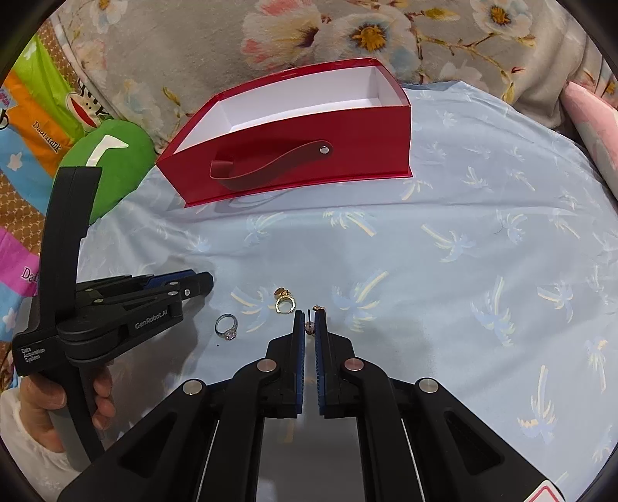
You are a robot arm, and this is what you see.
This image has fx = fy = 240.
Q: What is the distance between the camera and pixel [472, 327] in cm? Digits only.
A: 13.3
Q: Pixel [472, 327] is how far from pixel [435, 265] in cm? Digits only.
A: 5.9
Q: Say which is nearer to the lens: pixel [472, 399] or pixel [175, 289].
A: pixel [472, 399]
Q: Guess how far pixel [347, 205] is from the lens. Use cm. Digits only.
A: 24.1
